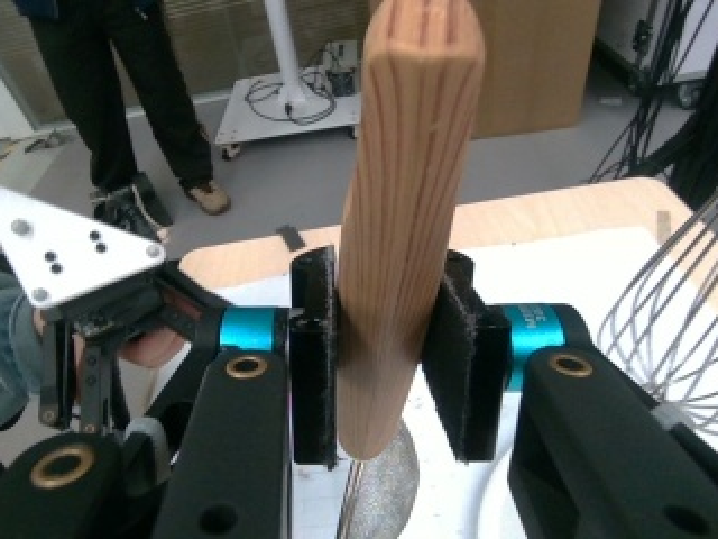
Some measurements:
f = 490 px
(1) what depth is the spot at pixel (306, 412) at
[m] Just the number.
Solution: 0.081
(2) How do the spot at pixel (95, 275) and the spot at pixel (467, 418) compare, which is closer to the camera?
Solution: spot at pixel (467, 418)
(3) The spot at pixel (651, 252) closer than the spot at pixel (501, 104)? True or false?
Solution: True.
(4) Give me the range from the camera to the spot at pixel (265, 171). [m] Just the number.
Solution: 1.902
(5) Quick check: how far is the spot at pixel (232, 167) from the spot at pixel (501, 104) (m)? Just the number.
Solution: 1.060
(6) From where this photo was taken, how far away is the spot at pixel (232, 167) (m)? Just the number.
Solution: 1.957
